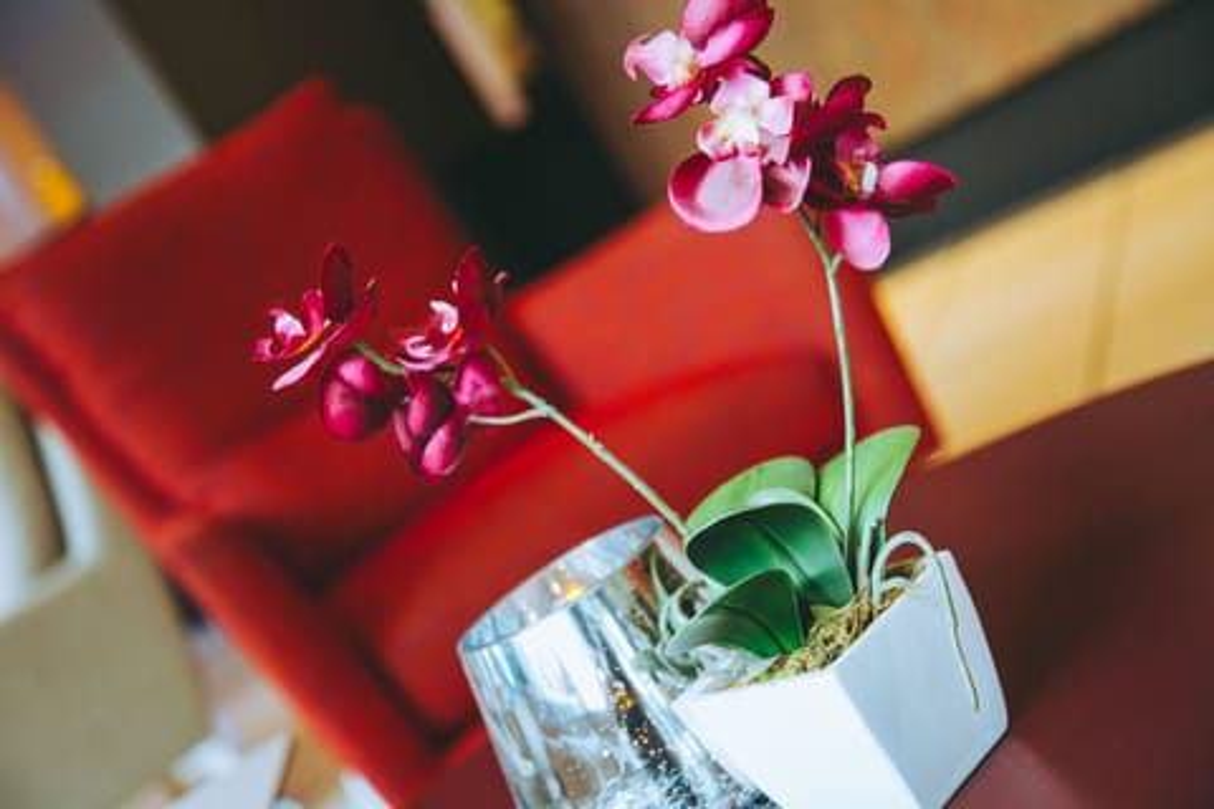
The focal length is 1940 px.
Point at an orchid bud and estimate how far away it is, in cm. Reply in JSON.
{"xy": [431, 428], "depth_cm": 92.3}
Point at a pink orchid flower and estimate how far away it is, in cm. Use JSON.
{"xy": [861, 178], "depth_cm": 87.6}
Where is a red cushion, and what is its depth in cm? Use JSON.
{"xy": [570, 509], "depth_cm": 157.0}
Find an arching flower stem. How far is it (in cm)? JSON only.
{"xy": [843, 375], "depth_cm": 88.6}
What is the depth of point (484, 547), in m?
1.57
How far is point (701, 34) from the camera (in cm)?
84.9
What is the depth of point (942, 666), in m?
0.89
